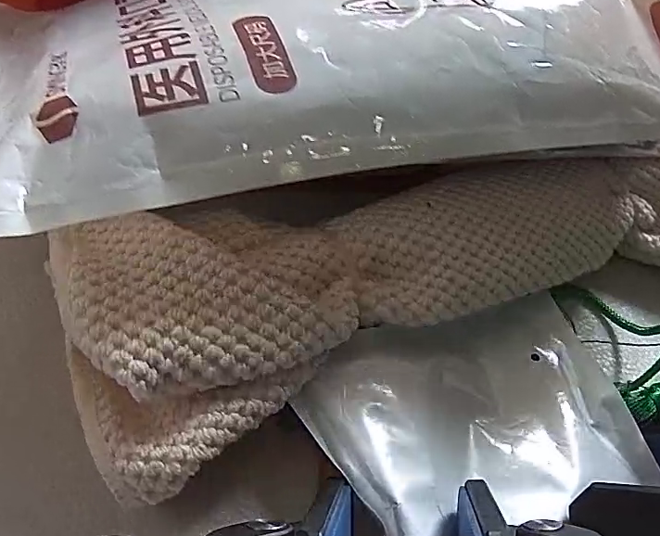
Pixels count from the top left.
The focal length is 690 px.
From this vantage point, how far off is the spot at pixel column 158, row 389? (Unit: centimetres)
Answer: The depth is 14.2 centimetres.
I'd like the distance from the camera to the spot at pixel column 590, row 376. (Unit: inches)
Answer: That's 7.6 inches.
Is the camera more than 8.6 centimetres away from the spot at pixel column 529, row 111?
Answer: yes
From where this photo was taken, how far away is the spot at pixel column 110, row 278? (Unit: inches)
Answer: Roughly 5.7 inches from the viewpoint.
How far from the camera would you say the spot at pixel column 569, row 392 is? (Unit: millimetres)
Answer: It's 186 millimetres away.
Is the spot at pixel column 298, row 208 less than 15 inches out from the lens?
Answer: yes
